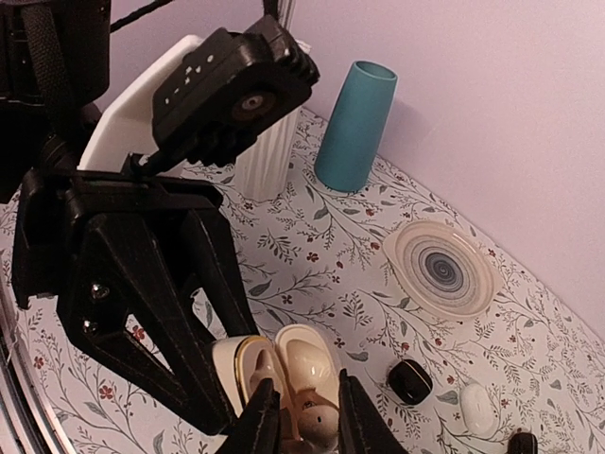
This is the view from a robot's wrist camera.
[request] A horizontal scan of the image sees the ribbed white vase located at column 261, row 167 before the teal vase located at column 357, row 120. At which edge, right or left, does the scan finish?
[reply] Right
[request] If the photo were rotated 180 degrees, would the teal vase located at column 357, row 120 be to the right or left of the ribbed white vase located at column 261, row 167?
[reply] Left
